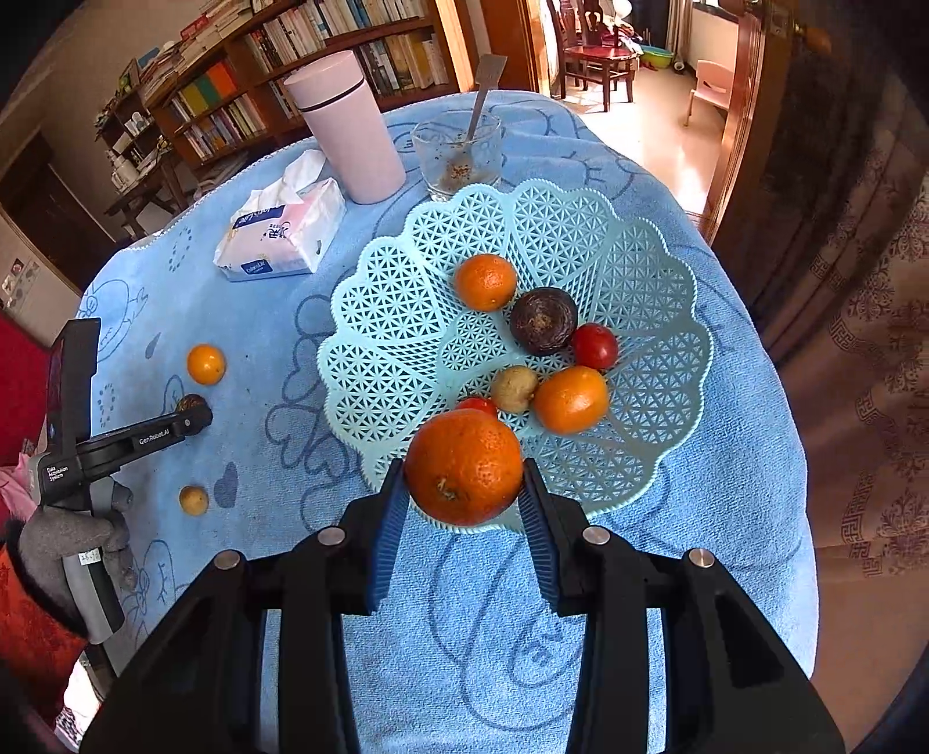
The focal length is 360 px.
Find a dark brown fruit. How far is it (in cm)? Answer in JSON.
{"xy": [543, 318], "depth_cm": 20.1}
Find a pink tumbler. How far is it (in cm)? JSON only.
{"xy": [330, 90], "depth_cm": 20.1}
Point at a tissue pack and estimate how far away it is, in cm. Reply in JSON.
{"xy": [285, 239], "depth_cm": 26.4}
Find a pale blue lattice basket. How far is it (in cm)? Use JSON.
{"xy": [407, 352], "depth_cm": 23.6}
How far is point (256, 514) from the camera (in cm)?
21.9
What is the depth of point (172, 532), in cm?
22.5
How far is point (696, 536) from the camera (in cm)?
15.1
